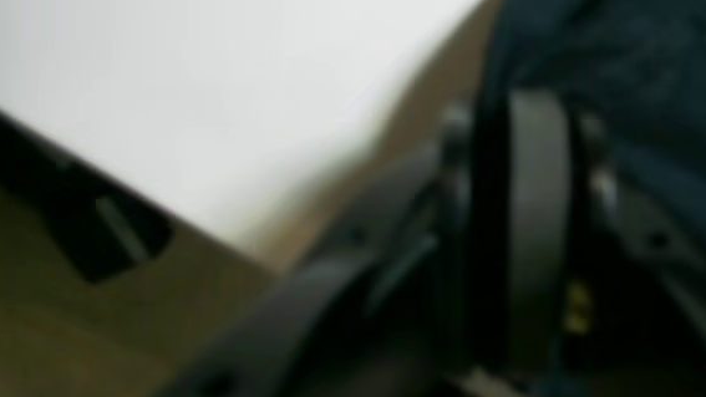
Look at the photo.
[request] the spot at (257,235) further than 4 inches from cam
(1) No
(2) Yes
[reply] 2
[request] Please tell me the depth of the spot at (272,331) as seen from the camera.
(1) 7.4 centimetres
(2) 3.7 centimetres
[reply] 1
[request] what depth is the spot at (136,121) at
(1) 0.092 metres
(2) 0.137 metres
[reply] 2
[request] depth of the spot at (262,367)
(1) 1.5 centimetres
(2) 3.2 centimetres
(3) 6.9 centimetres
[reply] 3
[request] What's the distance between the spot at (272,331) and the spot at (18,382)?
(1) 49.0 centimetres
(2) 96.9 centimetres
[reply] 2
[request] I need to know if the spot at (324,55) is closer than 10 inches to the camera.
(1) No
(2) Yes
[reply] 2
